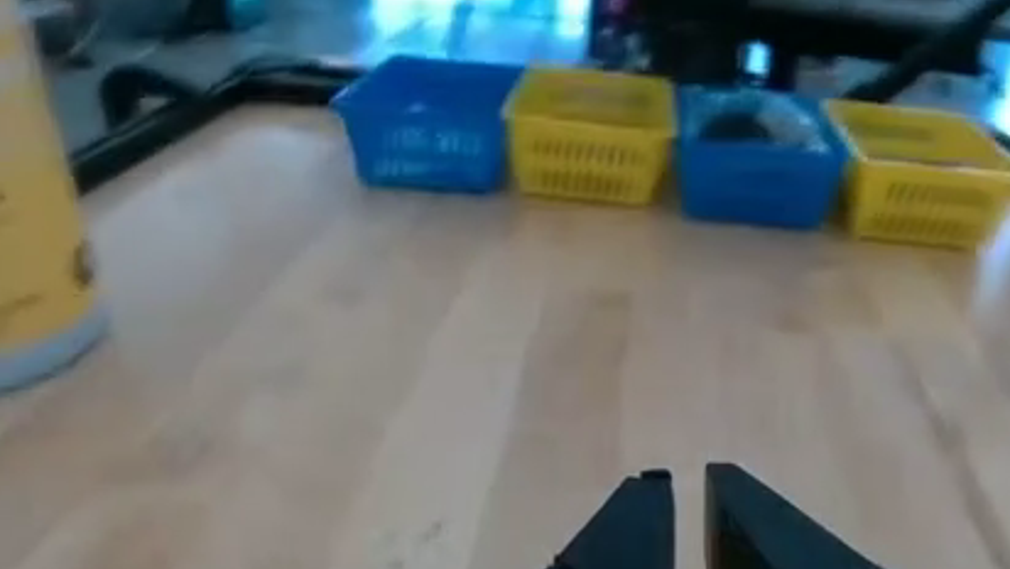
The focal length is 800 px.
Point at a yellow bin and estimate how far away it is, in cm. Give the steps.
Pixel: (572, 131)
Edge pixels: (511, 128), (670, 143)
Span in the image = √((670 − 511)² + (143 − 128)²) = 160 px
True span ≈ 10.4 cm
Distance = focal length × true span / span in the image = 800 × 10.4 / 160 = 52.0 cm
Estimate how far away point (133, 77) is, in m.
0.610
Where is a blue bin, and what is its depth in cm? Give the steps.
Pixel: (447, 143)
Edge pixels: (343, 117), (504, 131)
Span in the image = √((504 − 343)² + (131 − 117)²) = 162 px
True span ≈ 10.4 cm
Distance = focal length × true span / span in the image = 800 × 10.4 / 162 = 51.4 cm
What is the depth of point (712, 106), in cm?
57.9
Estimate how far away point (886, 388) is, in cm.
37.9
